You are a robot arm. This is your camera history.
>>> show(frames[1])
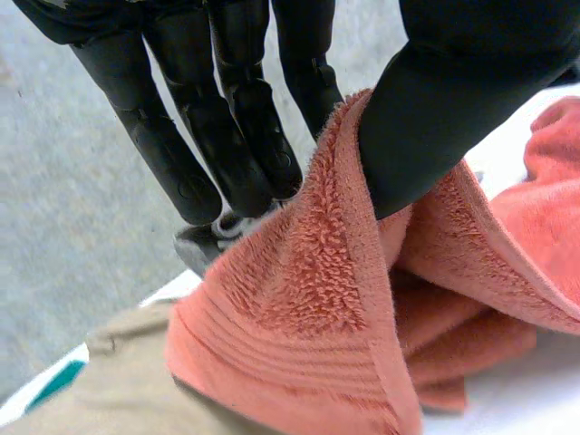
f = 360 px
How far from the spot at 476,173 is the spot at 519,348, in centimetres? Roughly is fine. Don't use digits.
Twenty-five centimetres
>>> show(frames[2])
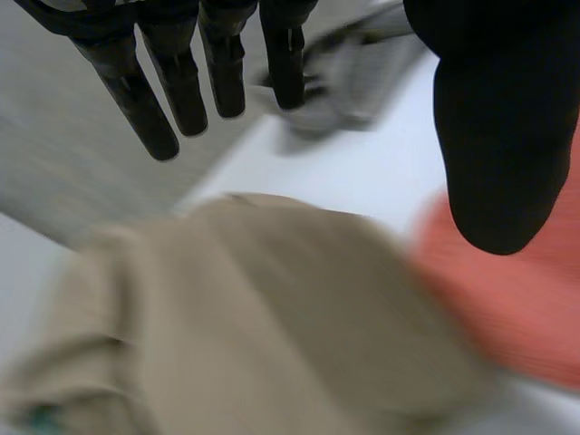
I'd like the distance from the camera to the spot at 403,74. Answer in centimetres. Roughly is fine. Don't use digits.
Forty-one centimetres
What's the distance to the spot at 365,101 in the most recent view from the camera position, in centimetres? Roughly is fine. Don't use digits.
Forty centimetres
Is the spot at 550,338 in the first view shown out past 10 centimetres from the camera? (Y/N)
Y
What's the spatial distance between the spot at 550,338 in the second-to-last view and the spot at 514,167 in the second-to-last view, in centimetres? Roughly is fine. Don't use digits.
Twenty-three centimetres
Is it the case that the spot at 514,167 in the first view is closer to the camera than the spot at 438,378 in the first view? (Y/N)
N
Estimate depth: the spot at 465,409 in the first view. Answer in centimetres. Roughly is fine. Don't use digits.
Twenty centimetres
